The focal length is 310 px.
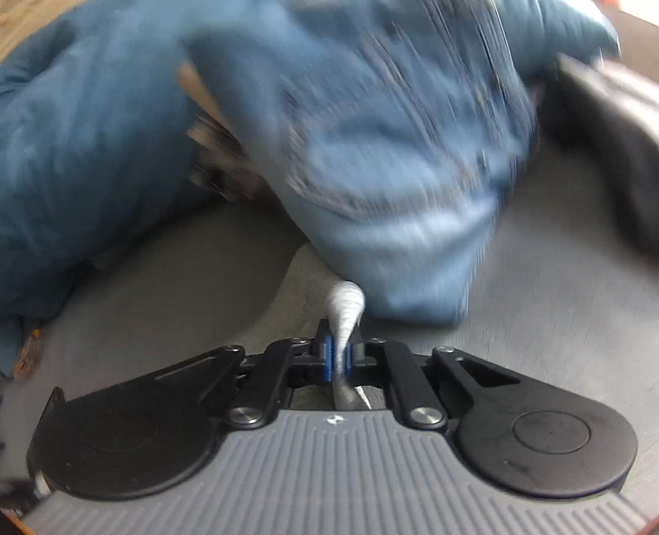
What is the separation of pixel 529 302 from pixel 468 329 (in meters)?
0.047

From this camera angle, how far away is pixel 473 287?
0.630ft

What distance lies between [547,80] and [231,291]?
1.264ft

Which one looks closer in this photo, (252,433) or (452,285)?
(252,433)

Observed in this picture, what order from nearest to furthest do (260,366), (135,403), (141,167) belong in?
(135,403) → (260,366) → (141,167)

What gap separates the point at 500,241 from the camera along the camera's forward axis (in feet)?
0.684

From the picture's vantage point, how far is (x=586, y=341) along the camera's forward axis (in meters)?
0.140

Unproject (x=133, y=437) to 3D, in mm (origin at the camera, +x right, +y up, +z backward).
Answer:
(-40, -35, -44)

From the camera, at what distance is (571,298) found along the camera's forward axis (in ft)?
0.529

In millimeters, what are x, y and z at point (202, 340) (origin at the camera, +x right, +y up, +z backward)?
(-115, -69, -243)

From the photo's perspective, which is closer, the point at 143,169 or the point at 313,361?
the point at 313,361

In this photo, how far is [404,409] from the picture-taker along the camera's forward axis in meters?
0.063

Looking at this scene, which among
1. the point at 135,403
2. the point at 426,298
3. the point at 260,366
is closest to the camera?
the point at 135,403

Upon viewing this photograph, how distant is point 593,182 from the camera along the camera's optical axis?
20.9 cm

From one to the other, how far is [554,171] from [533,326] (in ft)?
0.559

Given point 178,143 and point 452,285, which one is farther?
point 178,143

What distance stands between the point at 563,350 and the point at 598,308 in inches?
1.71

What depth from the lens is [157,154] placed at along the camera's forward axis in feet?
0.890

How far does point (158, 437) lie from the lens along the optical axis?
1.84 inches

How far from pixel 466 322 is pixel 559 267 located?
8.5cm

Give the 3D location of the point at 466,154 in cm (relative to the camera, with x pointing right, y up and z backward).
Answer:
(8.2, 6.8, -17.5)

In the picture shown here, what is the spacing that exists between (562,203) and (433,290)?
0.163 m

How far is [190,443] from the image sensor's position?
4.8 cm
